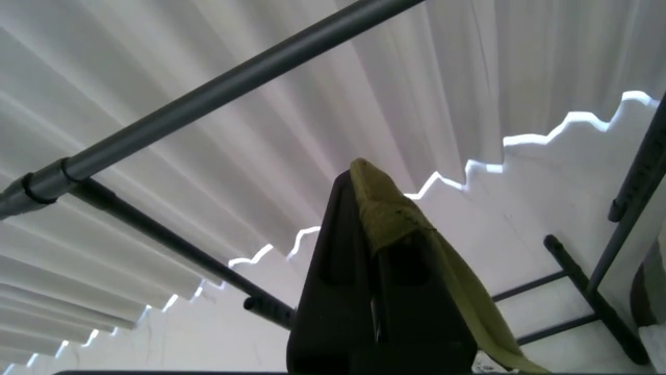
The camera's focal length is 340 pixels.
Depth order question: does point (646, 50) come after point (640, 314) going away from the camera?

Yes

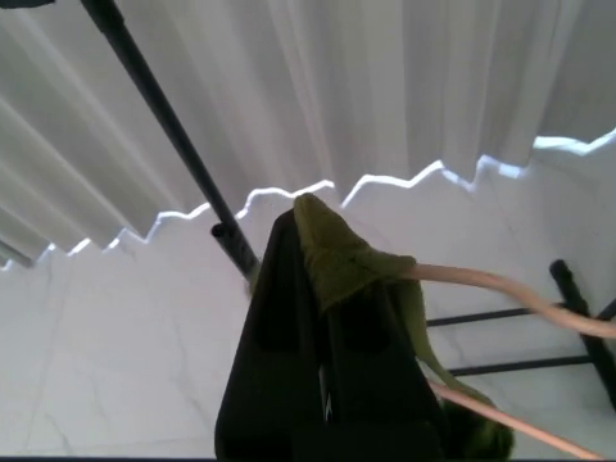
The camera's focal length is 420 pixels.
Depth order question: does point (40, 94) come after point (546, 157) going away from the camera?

No

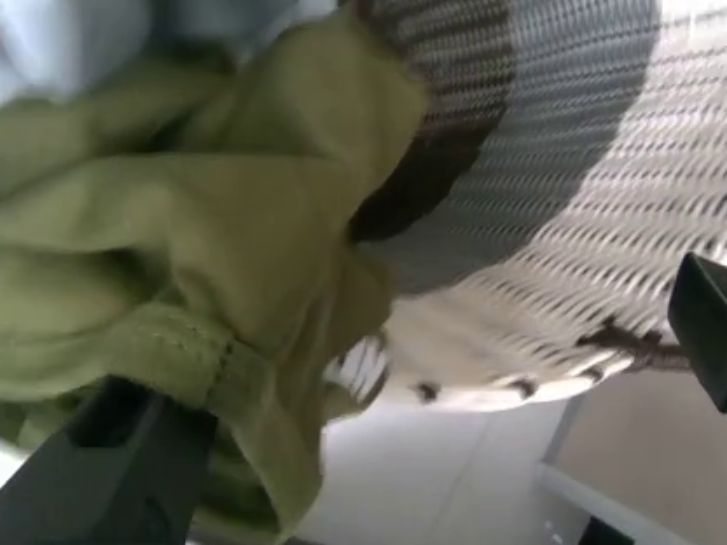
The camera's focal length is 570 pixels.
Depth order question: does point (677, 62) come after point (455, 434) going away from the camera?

No

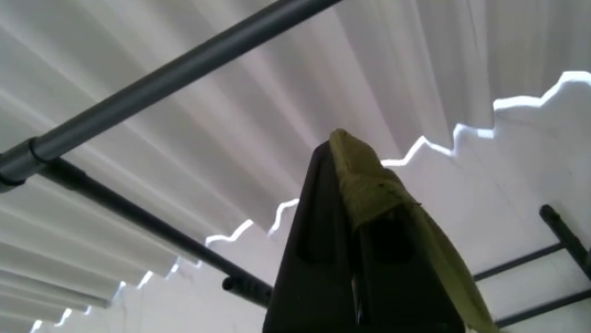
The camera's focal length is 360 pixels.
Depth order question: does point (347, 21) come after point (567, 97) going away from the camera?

No

